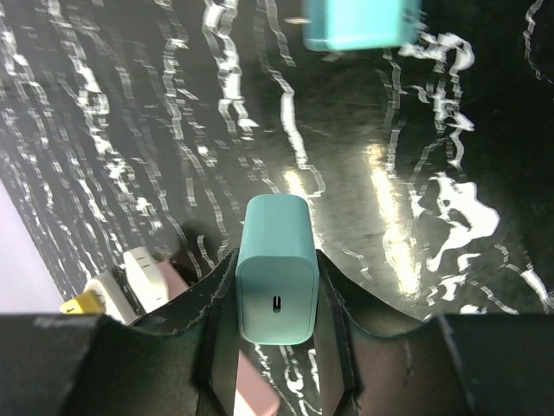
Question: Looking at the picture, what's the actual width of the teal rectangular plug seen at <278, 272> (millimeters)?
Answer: 26 mm

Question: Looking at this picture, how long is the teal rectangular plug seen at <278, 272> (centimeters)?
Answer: 5.8 cm

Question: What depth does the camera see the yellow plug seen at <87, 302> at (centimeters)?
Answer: 46.2 cm

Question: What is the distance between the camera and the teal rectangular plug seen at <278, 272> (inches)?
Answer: 4.3 in

